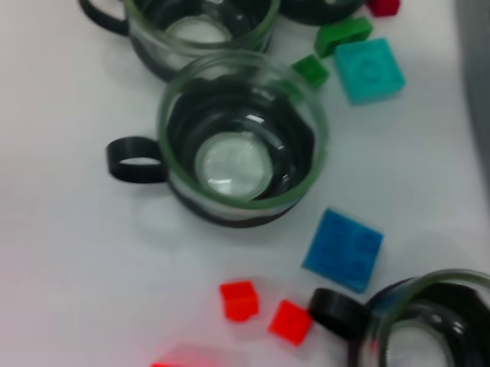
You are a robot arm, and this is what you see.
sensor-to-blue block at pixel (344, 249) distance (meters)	0.229
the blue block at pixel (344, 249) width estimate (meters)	0.032
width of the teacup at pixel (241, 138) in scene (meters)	0.074
